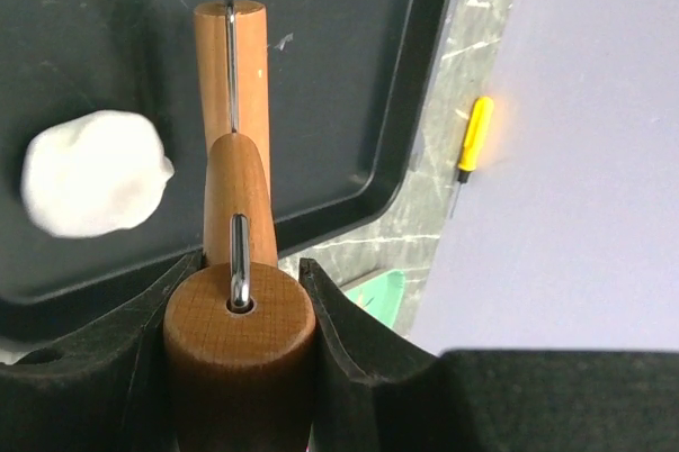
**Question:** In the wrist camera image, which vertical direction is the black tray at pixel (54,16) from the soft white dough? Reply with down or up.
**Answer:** up

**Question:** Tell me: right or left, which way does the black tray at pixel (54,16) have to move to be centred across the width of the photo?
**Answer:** right

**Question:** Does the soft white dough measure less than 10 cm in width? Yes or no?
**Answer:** yes

